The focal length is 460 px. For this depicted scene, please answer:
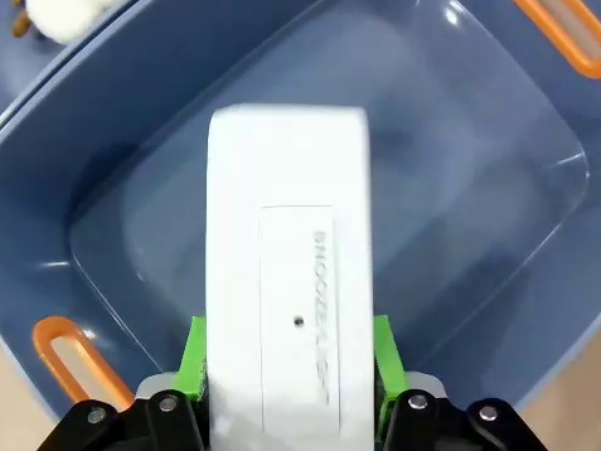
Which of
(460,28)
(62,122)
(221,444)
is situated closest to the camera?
(221,444)

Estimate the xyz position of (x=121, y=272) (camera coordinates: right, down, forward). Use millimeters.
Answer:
(-94, 25, 226)

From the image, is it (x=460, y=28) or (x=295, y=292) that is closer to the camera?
(x=295, y=292)

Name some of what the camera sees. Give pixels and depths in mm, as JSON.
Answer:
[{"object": "clock", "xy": [291, 294], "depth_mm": 111}]

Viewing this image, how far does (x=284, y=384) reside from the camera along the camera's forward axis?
0.109 metres

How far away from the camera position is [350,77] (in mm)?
232

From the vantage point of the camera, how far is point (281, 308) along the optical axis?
0.364ft

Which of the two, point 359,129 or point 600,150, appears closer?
point 359,129

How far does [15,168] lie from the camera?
0.163 metres

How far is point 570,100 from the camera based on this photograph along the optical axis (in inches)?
8.37

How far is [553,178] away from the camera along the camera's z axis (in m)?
0.228

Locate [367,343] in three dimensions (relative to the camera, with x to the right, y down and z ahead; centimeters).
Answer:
(1.7, 3.0, 11.2)

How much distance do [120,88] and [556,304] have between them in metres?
0.205

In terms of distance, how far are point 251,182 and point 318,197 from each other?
0.67 inches

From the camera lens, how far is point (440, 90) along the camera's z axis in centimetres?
23.2

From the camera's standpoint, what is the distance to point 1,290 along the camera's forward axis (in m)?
0.156

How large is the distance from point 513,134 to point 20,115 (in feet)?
0.778

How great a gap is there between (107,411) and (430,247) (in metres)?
0.178
